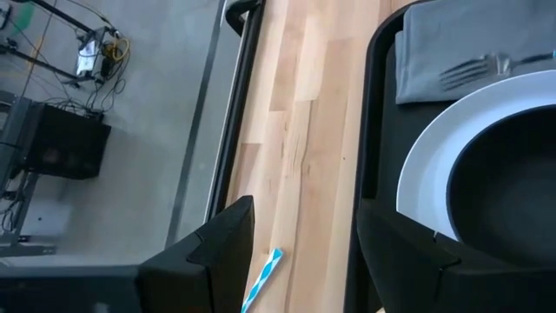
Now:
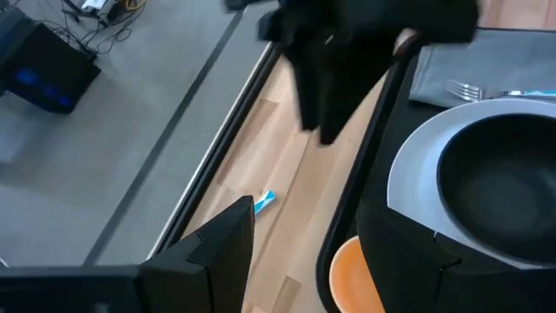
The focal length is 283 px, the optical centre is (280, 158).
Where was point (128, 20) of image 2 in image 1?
[119, 70]
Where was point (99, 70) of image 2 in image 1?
[109, 127]
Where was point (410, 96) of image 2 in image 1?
[396, 101]
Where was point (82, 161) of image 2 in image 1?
[122, 216]
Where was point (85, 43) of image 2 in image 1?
[90, 106]
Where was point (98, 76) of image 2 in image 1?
[110, 132]
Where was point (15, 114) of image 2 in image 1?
[55, 190]
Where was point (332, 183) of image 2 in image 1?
[338, 225]
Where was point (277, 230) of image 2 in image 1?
[295, 292]
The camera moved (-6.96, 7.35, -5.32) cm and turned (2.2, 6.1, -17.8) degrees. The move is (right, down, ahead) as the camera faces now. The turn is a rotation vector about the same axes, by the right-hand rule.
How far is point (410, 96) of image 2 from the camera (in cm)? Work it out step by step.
In image 1: (396, 101)
Lens distortion: small
With the camera's turn undone = (396, 101) rotated by (-2.2, -6.1, 17.8) degrees = (372, 146)
Parallax in y = 146 - 96 = 50 px
Pixels from centre = 146 - 158 = -12 px
Depth = (focal length * move down - pixels from centre * move ahead) / parallax = (283 * 7.35 - (-12) * (-5.32)) / 50 = (2080.05 - 63.84) / 50 = 2016.21 / 50 = 40.3 cm
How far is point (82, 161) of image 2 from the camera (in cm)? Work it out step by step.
In image 1: (122, 216)
Lens distortion: small
With the camera's turn undone = (122, 216) rotated by (-2.2, -6.1, 17.8) degrees = (66, 172)
Parallax in x = 66 - 82 = -16 px
Pixels from centre = 66 - 280 = -214 px
Depth = (focal length * move right - pixels from centre * move ahead) / parallax = (283 * (-6.96) - (-214) * (-5.32)) / (-16) = (-1969.68 - 1138.48) / (-16) = -3108.16 / (-16) = 194.3 cm
